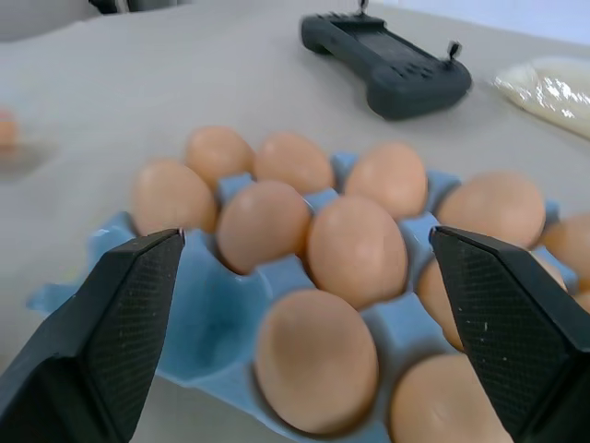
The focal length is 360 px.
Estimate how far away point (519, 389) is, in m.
0.065
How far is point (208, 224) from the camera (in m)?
0.172
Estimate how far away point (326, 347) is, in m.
0.109
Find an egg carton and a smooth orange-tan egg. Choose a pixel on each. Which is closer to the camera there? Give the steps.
Egg carton: pixel (219, 306), depth ~ 14.9 cm
Smooth orange-tan egg: pixel (388, 175), depth ~ 18.1 cm
Compare the depths: 14.9 < 18.1
Answer: egg carton
